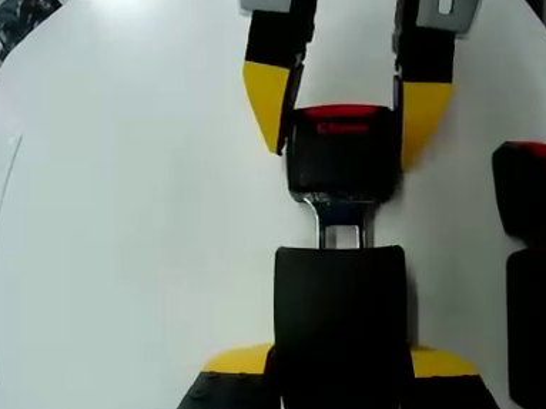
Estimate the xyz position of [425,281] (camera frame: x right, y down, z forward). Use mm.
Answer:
(69, 37, 124)

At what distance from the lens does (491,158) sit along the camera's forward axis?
13.1 centimetres

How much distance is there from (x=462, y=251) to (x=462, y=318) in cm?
3.3

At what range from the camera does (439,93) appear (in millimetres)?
104

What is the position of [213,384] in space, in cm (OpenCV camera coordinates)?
(-2.0, 5.3, 7.8)

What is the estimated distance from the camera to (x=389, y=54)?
0.168 m

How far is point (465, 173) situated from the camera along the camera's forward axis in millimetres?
133

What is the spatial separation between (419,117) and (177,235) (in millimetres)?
137

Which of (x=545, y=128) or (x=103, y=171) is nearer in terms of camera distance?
(x=545, y=128)

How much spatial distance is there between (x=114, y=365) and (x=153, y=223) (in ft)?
0.308

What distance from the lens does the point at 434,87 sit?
0.338ft

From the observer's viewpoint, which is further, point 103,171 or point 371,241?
point 103,171

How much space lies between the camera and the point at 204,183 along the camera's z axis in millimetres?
169

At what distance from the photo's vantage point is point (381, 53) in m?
0.170

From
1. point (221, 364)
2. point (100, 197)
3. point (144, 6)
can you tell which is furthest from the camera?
point (144, 6)

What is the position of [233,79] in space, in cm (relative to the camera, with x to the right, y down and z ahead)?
(-3.0, -8.3, 19.0)

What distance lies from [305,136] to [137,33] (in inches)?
9.51

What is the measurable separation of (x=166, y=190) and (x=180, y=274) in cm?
5.1

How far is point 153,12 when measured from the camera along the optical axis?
26.0cm

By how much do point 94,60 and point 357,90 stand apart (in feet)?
0.910

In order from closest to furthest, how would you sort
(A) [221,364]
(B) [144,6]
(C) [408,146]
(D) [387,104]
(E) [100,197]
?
(A) [221,364], (C) [408,146], (D) [387,104], (E) [100,197], (B) [144,6]

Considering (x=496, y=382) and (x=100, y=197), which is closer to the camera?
(x=496, y=382)

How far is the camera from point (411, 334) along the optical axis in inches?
4.65
